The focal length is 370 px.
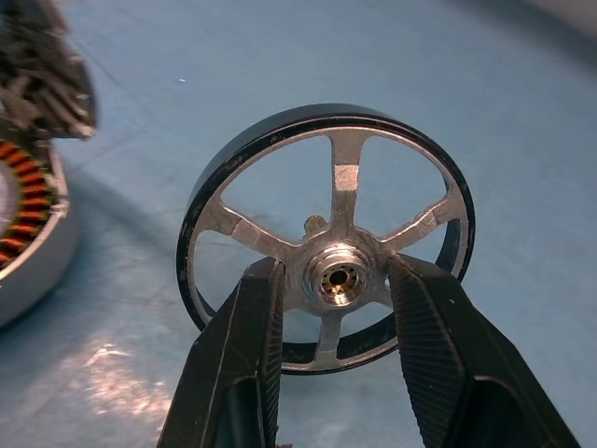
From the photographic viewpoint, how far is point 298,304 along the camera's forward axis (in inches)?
4.10

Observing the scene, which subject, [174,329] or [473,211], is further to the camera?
[174,329]

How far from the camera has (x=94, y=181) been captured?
19.0 centimetres

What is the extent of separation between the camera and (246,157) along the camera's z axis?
87mm

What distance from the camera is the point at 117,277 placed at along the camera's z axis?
16.2 centimetres

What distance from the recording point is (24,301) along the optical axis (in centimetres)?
13.3

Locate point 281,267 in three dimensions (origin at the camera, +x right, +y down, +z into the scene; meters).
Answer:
(-0.003, 0.010, 0.087)

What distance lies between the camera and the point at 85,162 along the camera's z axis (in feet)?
0.638

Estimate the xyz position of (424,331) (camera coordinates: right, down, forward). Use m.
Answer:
(0.026, 0.022, 0.073)

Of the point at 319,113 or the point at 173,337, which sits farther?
the point at 173,337

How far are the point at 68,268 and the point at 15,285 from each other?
1.32 inches

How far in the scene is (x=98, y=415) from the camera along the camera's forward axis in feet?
0.432

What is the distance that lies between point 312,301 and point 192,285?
34 mm

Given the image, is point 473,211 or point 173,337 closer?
point 473,211

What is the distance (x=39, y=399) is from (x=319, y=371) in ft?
0.337

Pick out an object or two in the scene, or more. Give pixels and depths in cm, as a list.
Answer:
- shiny silver spoked rotor [326,239]: 9.7 cm

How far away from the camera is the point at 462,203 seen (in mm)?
101

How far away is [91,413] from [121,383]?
0.044ft
